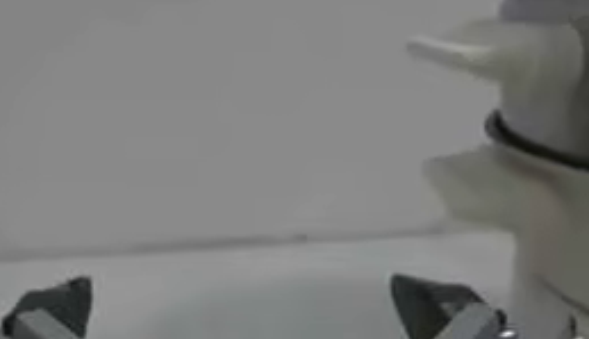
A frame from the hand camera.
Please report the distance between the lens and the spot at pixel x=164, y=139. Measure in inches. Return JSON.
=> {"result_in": 24.9}
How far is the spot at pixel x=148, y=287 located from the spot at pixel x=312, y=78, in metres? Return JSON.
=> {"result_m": 0.220}
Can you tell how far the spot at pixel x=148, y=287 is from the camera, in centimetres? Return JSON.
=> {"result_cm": 56.9}
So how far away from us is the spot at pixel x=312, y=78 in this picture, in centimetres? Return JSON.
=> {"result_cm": 63.8}
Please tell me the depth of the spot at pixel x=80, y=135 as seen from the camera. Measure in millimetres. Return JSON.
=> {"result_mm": 623}
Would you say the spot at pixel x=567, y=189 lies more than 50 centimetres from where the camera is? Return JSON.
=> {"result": false}
